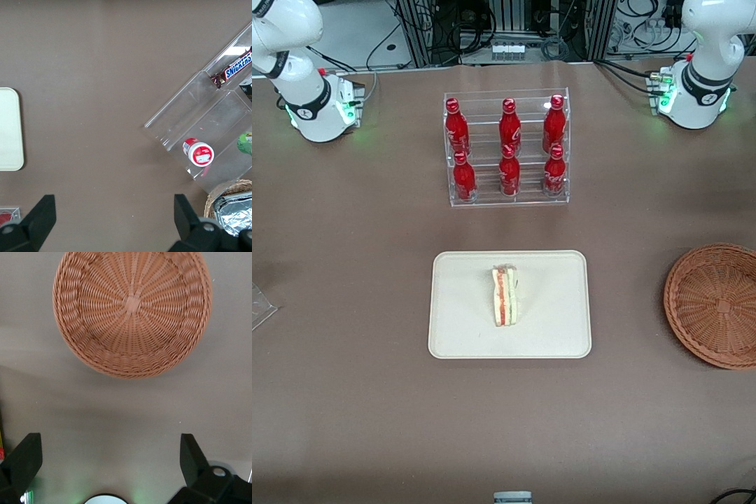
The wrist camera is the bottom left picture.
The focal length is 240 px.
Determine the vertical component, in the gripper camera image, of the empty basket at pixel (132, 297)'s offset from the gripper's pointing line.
Go 0.126 meters up.
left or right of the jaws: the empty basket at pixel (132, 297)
Pretty sure it's right.
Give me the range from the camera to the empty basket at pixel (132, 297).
The depth is 0.469 meters.
